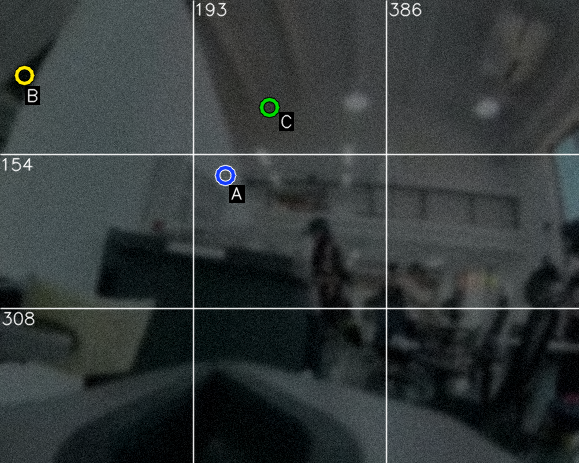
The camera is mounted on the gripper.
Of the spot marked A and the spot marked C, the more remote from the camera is the spot marked C.
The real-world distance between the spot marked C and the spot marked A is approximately twelve feet.
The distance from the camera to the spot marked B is four feet.
